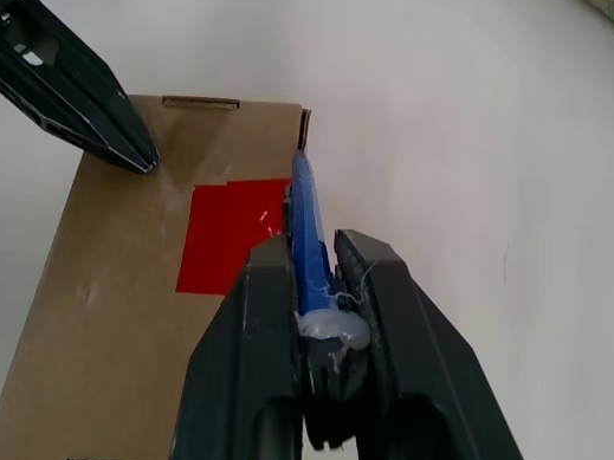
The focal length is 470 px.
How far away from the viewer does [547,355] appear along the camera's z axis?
8.71 inches

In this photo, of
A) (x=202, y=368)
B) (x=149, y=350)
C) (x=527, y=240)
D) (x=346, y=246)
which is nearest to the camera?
(x=202, y=368)

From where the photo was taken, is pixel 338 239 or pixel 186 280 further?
pixel 186 280

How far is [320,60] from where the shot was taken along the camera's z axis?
0.29m

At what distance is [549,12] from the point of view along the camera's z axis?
30.5 centimetres

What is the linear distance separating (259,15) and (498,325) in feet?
0.78

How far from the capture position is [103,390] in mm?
151

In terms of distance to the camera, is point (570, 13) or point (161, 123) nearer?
point (161, 123)

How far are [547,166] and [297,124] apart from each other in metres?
0.15

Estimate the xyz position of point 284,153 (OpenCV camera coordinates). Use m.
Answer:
(-0.009, -0.032, 0.190)

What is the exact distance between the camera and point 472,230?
0.24 m

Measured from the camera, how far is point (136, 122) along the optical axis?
0.578 ft

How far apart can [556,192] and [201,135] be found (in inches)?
7.44

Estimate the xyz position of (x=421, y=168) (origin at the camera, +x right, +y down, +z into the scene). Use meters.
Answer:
(0.063, -0.034, 0.259)

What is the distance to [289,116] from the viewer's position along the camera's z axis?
197 mm

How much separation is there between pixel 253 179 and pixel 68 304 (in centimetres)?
8.1

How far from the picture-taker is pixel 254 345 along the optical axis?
6.2 cm

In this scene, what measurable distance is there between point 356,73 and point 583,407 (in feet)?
0.69

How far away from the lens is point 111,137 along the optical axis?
6.65 inches

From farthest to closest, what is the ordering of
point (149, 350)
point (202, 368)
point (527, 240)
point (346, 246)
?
point (527, 240), point (149, 350), point (346, 246), point (202, 368)

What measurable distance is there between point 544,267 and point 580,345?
0.128 ft

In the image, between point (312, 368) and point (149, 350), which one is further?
point (149, 350)

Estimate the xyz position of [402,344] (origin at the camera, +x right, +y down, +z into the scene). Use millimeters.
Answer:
(13, 15, 63)
